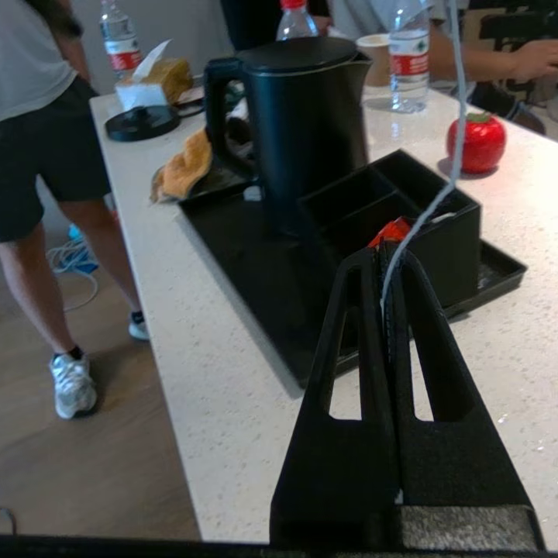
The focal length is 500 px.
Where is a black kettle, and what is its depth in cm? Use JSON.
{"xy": [302, 74], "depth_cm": 47.2}
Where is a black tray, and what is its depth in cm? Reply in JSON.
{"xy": [268, 264], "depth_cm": 54.2}
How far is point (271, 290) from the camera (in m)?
0.51
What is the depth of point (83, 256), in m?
2.17
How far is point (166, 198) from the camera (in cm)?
71.2
